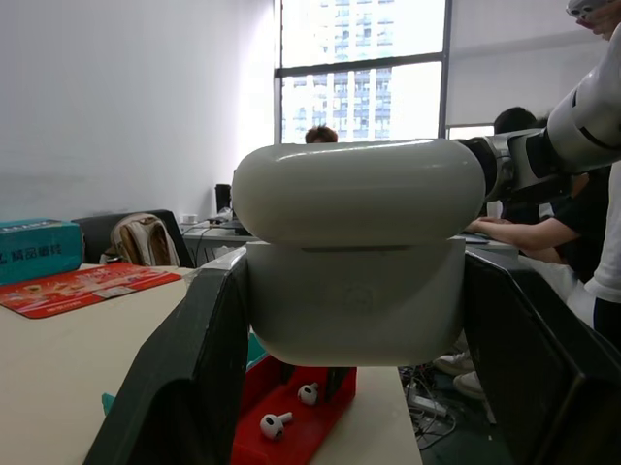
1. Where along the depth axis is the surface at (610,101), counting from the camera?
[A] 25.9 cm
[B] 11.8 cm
[A] 25.9 cm
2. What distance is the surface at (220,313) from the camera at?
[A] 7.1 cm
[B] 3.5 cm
[A] 7.1 cm
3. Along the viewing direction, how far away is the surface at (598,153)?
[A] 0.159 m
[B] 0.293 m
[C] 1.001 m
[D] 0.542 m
[B] 0.293 m
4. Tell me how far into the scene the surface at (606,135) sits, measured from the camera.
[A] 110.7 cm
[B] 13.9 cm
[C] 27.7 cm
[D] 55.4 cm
[C] 27.7 cm
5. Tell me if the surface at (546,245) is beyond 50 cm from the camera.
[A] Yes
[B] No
[A] Yes
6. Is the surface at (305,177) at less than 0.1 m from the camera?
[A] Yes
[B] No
[A] Yes
